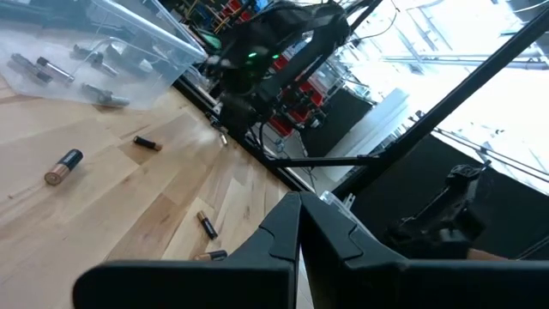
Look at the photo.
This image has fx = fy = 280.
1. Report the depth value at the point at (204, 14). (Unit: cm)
Approx. 385.3 cm.
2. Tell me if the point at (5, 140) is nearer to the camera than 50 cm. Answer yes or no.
Yes.
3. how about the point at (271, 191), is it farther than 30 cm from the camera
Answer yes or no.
Yes.
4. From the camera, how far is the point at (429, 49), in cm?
Approx. 472.5 cm.
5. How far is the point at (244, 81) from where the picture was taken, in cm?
Approx. 55.3 cm.
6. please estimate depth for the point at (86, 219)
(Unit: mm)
Approx. 265 mm.
